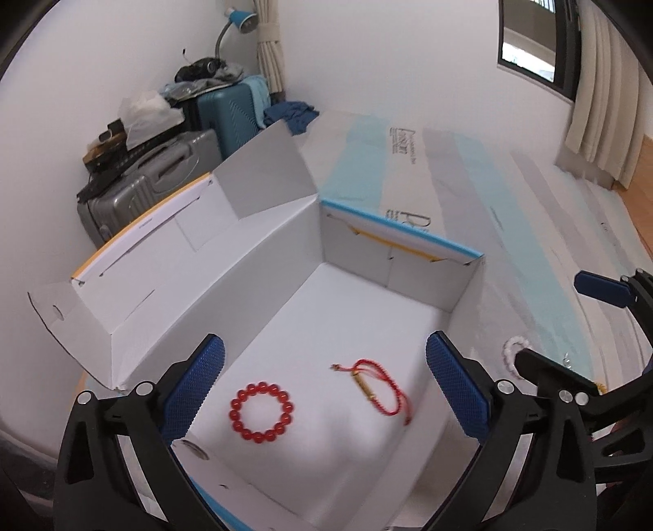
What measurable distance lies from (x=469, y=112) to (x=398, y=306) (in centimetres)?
104.2

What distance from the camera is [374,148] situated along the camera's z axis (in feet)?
2.58

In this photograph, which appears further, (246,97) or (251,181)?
(246,97)

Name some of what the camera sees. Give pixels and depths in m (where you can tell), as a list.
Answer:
- red cord bracelet [378,388]
- white box [282,286]: 0.335 m
- red bead bracelet [262,413]

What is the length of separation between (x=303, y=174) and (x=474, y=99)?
1026 mm

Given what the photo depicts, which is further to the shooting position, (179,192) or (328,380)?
(179,192)

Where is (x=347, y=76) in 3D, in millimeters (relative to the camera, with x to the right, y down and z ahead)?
(97, -824, 849)

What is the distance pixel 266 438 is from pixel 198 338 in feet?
0.43

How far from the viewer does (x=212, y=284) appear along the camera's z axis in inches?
8.92

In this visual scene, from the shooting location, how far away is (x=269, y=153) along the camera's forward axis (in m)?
0.34

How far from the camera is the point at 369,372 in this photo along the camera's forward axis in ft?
0.91

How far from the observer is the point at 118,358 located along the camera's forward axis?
0.26 metres

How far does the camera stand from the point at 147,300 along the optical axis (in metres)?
0.35

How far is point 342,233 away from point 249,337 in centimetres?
18.8

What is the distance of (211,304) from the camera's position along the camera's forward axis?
0.23 m

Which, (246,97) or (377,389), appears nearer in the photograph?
(377,389)

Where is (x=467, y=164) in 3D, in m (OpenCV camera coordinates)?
(0.508, -0.369, 0.737)

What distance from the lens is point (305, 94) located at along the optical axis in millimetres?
944
